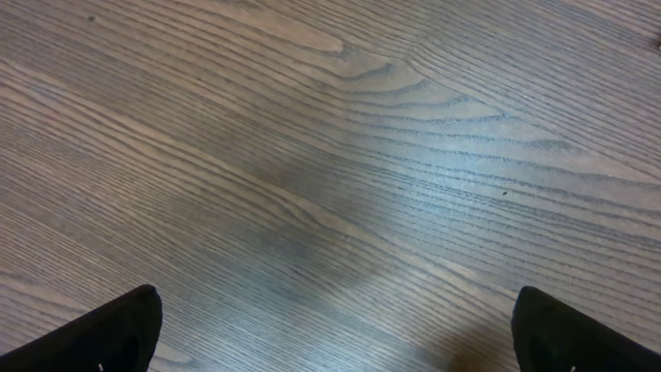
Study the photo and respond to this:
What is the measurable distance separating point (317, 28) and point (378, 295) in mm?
211

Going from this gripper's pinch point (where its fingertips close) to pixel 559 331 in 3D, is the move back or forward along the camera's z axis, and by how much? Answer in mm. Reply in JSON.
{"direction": "back", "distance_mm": 22}

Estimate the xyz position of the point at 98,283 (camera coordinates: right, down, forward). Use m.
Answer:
(-0.195, 0.081, 0.278)

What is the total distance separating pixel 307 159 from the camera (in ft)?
0.86

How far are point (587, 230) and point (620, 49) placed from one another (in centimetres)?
13.5

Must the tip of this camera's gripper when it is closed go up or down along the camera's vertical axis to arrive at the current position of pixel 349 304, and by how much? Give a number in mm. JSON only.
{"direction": "down", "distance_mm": 60}

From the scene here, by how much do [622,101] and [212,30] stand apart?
31.2cm

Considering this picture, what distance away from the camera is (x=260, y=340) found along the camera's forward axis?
0.27 metres

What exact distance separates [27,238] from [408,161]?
32.2 centimetres

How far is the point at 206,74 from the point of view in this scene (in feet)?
0.86

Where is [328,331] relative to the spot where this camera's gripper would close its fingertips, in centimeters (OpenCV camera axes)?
(-0.1, 8.2, 17.4)

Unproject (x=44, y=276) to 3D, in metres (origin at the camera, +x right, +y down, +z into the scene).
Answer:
(-0.243, 0.076, 0.281)

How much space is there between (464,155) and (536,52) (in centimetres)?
9.2

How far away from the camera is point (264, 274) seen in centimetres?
26.9

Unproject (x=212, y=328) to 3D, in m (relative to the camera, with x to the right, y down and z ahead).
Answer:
(-0.098, 0.116, 0.275)

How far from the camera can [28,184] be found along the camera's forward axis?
27.7 centimetres

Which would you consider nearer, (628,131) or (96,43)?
(628,131)

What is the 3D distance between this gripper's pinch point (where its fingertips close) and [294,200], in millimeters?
172

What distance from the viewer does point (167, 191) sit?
0.27 m

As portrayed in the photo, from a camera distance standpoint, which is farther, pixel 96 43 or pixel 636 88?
pixel 96 43

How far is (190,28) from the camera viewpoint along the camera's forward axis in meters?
0.26

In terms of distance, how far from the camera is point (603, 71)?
0.24 metres

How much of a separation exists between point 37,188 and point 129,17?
0.16 meters

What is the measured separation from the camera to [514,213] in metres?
0.25
